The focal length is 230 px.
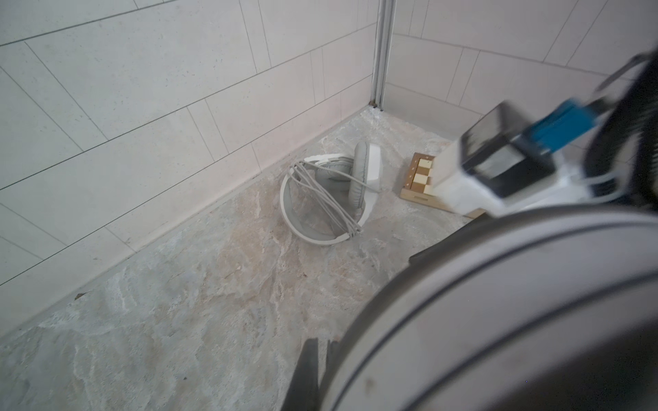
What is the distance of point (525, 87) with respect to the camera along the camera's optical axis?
1.649 ft

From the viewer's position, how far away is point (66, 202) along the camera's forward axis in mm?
385

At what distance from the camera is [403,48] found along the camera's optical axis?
0.645 metres

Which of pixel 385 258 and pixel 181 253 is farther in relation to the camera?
pixel 181 253

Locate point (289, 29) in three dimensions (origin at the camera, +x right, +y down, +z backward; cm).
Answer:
(-6.1, -37.3, -48.6)

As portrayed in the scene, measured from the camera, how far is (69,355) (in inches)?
14.73

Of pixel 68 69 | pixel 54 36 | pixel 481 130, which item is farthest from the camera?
pixel 68 69

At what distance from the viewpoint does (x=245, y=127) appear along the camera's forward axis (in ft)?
1.751

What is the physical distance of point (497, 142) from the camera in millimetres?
106

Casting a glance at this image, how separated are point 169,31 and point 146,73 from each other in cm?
7.1

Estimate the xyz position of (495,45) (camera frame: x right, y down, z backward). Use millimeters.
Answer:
(387, -354, -501)

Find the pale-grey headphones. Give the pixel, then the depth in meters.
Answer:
[363,170], 0.394 meters

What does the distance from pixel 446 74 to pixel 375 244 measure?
0.485 m

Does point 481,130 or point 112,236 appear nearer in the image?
point 481,130

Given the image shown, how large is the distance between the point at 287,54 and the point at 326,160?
254 mm

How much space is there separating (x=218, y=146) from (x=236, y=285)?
291mm

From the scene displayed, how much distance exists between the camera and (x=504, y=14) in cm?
46.7

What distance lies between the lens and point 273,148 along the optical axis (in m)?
0.617
